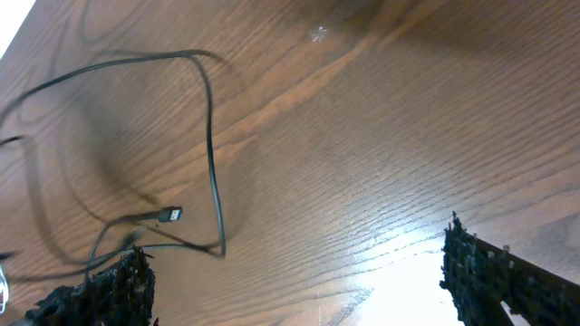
### Give me the depth of the point at 120,132. In cm, please. Round it. Return JSON.
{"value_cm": 38}

### So which is further, the point at 446,224 or the point at 153,94? Return JSON.
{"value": "point at 153,94"}

### What distance is the point at 546,72 from the camera at? In cm, please. Round it. Return JSON.
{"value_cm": 20}

### What's the camera depth reading for the point at 218,32? In cm, please. Round it. Return JSON.
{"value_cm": 30}

